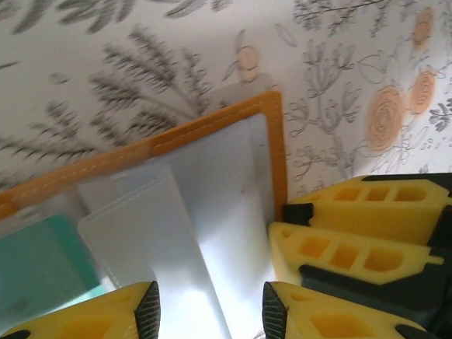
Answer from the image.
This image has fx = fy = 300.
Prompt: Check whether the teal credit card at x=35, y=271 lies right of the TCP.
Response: No

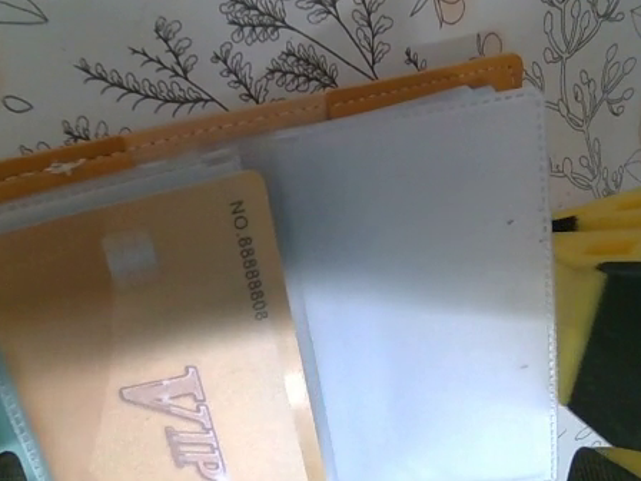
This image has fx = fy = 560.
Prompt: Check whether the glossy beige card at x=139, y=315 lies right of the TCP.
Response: No

